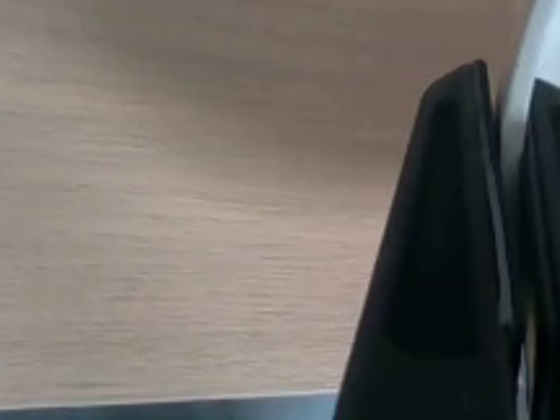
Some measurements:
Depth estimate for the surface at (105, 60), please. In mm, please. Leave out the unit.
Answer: 150
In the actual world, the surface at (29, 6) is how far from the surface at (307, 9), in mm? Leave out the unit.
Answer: 50
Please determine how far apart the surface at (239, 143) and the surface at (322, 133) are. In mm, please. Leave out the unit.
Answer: 17
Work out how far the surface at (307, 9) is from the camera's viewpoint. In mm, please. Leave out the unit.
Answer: 165
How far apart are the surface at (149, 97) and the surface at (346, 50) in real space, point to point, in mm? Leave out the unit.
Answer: 41
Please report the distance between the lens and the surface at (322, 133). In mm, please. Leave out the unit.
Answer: 165
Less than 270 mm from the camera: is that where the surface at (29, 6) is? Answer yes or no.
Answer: Yes
